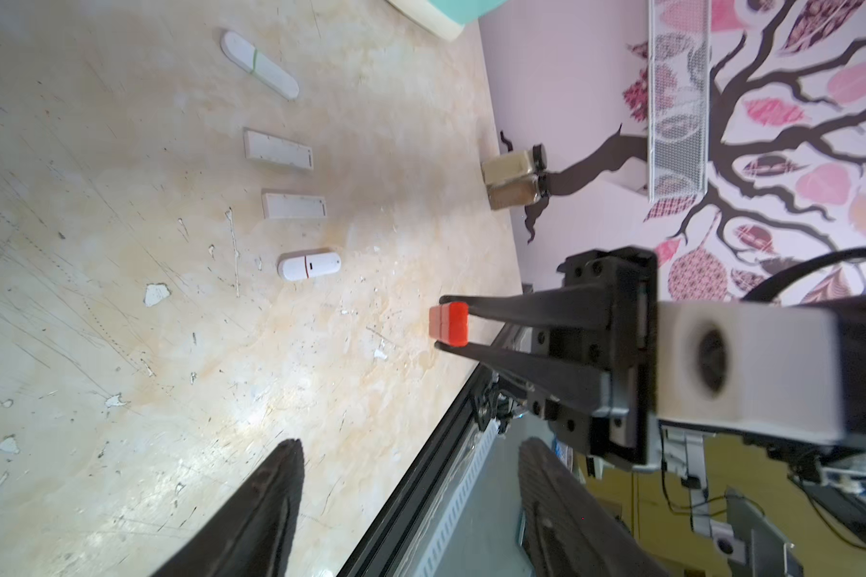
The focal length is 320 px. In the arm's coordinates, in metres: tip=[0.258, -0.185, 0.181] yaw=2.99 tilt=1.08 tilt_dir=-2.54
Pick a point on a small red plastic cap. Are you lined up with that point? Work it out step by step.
Small red plastic cap: at (447, 315)
Where the gripper would land if lowered straight down: (183, 400)
Gap right in the image ≈ 0.052 m
Gap up in the image ≈ 0.043 m
Image right, in the arm's axes = (cos(yaw), sin(yaw)) = (cos(2.99), sin(2.99)) = (-0.989, 0.151)
Image up, in the arm's axes = (-sin(yaw), cos(yaw)) = (-0.151, -0.989)
Move = gap right × image right + gap up × image up = 0.052 × (-0.989, 0.151) + 0.043 × (-0.151, -0.989) = (-0.058, -0.035) m
Target = tip + move = (0.258, -0.185) + (-0.058, -0.035) = (0.200, -0.220) m
Distance to move = √((-0.058)² + (-0.035)²) = 0.068 m
Lined up (within 0.02 m)? 0.068 ≥ 0.02, so no
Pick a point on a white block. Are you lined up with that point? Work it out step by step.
White block: at (264, 147)
Where the gripper would land if lowered straight down: (183, 400)
Gap right in the image ≈ 0.032 m
Gap up in the image ≈ 0.167 m
Image right, in the arm's axes = (cos(yaw), sin(yaw)) = (cos(2.99), sin(2.99)) = (-0.989, 0.151)
Image up, in the arm's axes = (-sin(yaw), cos(yaw)) = (-0.151, -0.989)
Move = gap right × image right + gap up × image up = 0.032 × (-0.989, 0.151) + 0.167 × (-0.151, -0.989) = (-0.057, -0.160) m
Target = tip + move = (0.258, -0.185) + (-0.057, -0.160) = (0.201, -0.345) m
Distance to move = √((-0.057)² + (-0.160)²) = 0.170 m
Lined up (within 0.02 m)? 0.170 ≥ 0.02, so no
